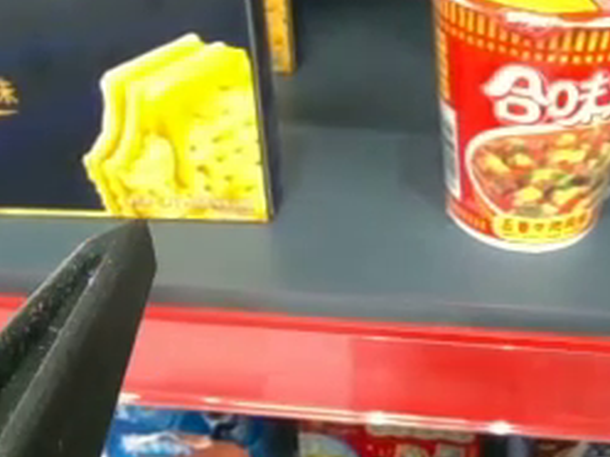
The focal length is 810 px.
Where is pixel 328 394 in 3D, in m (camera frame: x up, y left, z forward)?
(-0.062, -0.009, 0.298)

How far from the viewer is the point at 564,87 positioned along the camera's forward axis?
10.15 inches

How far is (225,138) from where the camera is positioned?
31.0 centimetres

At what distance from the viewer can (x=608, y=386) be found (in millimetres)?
276

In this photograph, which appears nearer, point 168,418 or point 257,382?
point 257,382

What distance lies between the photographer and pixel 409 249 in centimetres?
31.1

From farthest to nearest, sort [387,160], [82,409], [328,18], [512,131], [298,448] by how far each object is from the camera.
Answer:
1. [298,448]
2. [328,18]
3. [387,160]
4. [512,131]
5. [82,409]

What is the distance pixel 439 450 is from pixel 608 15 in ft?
1.478

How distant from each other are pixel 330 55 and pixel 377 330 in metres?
0.206

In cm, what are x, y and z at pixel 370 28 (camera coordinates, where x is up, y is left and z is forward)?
(11.4, -3.9, 47.1)

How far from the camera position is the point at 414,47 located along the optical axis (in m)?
0.448

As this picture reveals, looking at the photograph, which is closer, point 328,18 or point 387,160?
point 387,160

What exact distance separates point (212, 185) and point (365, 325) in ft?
0.274

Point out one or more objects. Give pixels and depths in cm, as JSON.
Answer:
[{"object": "red lip", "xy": [426, 359], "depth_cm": 28.7}, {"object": "noodle cup", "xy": [557, 84], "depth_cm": 25.8}]

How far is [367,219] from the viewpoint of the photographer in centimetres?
32.9

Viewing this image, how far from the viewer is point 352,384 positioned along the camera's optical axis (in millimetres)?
295

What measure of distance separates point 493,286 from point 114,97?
15.4 centimetres

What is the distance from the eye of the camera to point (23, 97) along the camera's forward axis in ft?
1.016
